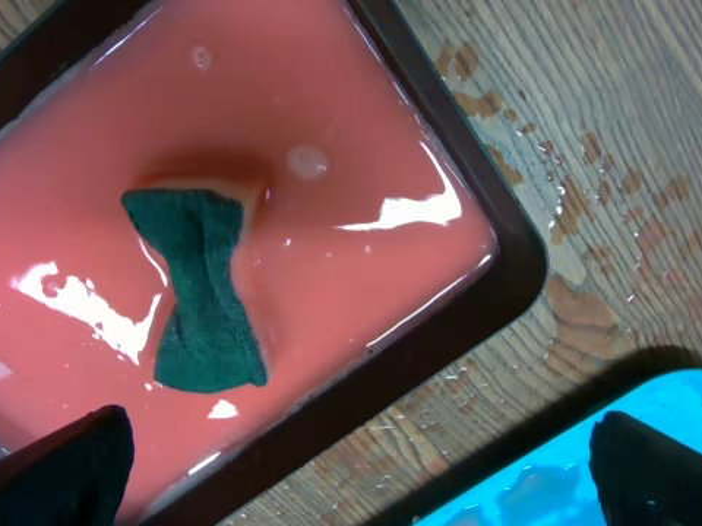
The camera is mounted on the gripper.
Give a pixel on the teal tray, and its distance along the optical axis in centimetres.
(x=685, y=424), 27.7 centimetres
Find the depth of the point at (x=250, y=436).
24.8 centimetres.
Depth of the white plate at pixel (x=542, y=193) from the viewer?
Not visible.
